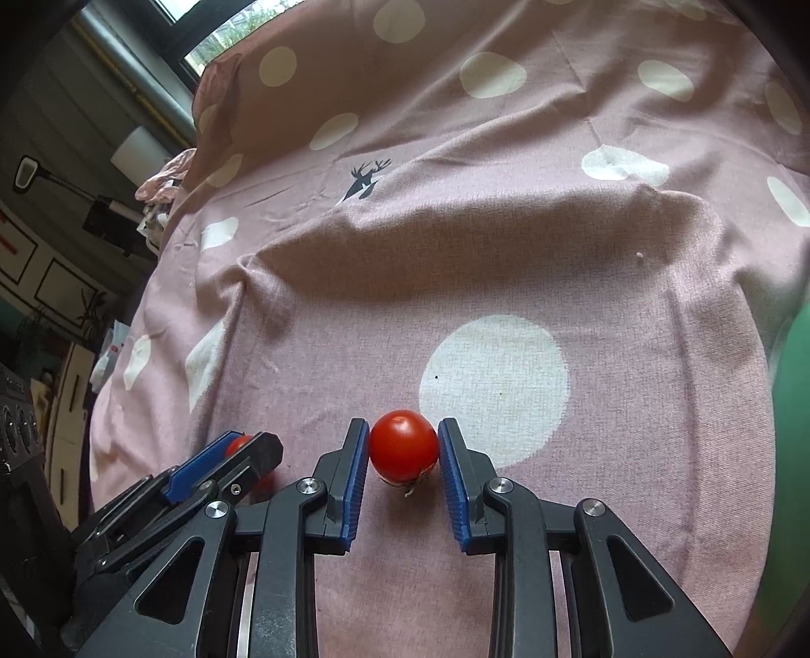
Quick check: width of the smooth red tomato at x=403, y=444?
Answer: Roughly 2.8 centimetres.
